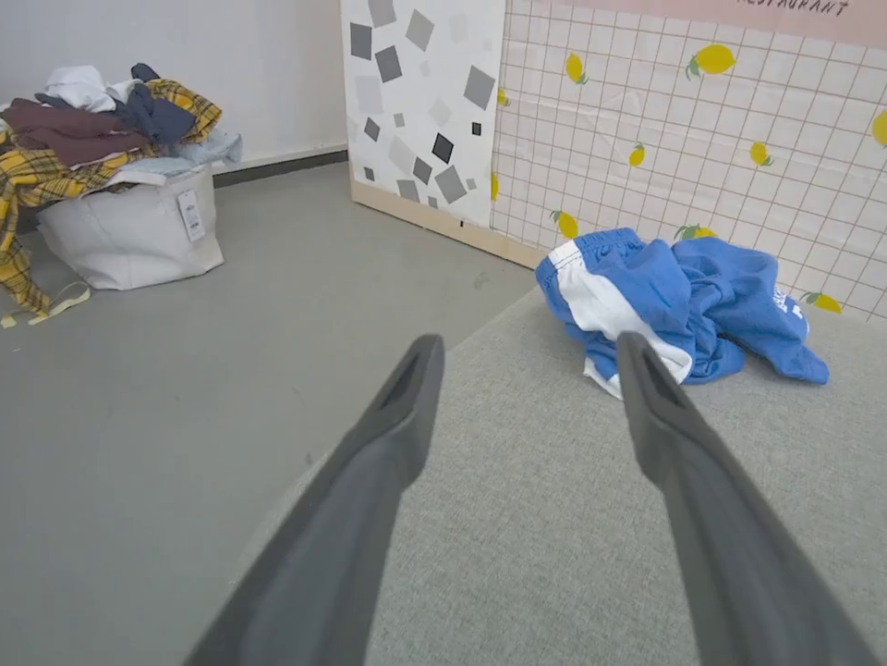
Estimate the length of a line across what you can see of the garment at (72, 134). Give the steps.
True size ≈ 10.6 cm
Opposite edges: (66, 165), (78, 109)
Size in pixels = √((78 − 66)² + (165 − 109)²) = 57 px
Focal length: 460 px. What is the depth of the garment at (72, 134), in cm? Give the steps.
Depth = focal length × true size ÷ size in pixels = 460 × 10.6 ÷ 57 = 85.5 cm
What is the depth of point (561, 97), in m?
1.00
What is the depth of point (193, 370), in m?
0.85
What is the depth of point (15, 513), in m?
0.59
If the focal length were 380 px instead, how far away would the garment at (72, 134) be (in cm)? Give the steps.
Depth = focal length × true size ÷ size in pixels = 380 × 10.6 ÷ 57 = 70.7 cm
